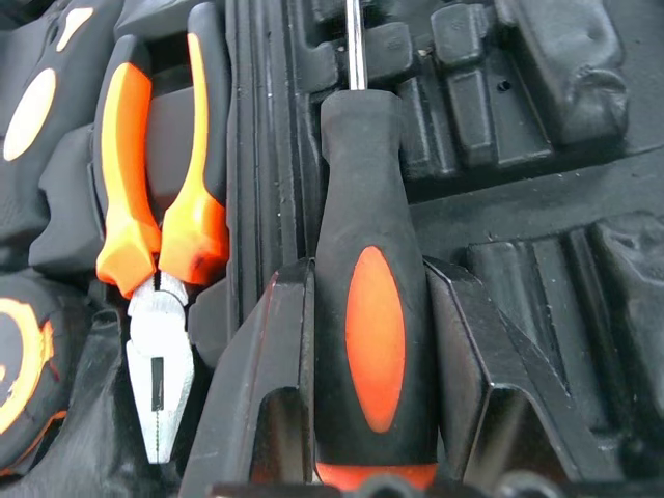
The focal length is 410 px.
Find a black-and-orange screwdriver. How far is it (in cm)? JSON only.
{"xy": [371, 300], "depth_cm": 7.7}
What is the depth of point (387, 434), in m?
0.071
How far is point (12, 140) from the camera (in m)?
0.155
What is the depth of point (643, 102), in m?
0.109
